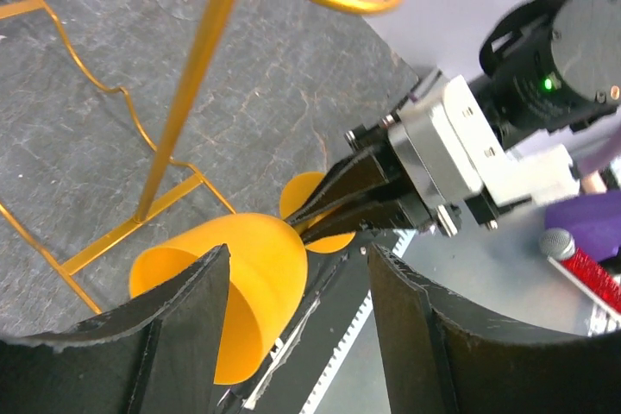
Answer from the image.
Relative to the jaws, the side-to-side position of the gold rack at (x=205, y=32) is 3.9 cm to the left.
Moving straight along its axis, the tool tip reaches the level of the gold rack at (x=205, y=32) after 7.5 cm.
